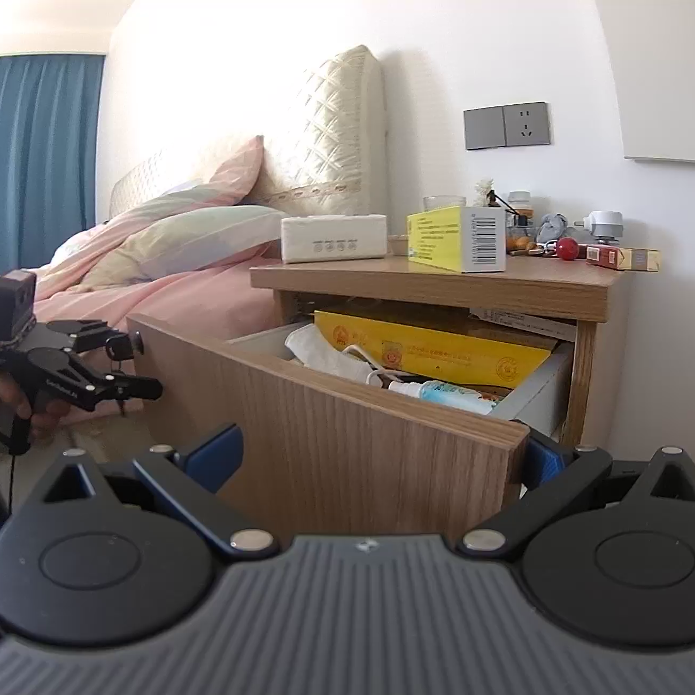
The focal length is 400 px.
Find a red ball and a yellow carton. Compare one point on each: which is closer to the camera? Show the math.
Red ball: at (565, 247), depth ≈ 44.9 cm
Yellow carton: at (464, 240), depth ≈ 29.6 cm
Compare the depths: 29.6 < 44.9
Answer: yellow carton
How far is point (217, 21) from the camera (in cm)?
113.2
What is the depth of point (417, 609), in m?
0.043
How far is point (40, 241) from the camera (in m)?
2.138
